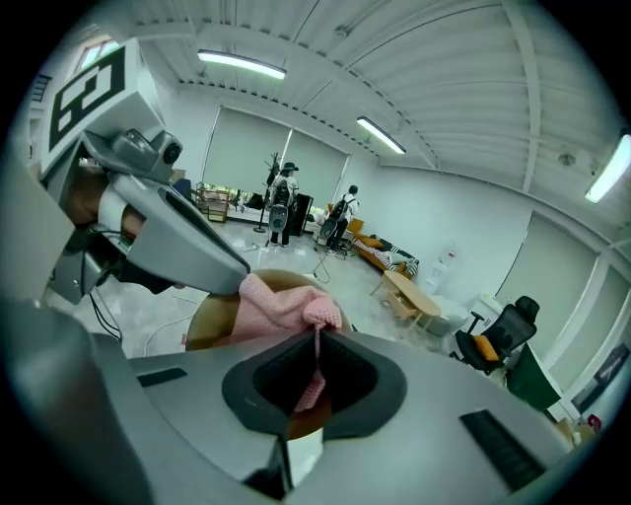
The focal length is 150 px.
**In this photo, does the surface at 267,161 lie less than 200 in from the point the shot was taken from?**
yes

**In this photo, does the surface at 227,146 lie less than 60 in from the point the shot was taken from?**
no

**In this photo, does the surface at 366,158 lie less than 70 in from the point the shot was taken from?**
no

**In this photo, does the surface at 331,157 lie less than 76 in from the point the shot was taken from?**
no

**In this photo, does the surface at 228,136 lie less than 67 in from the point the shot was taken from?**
no

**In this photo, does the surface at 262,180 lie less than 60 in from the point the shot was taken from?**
no

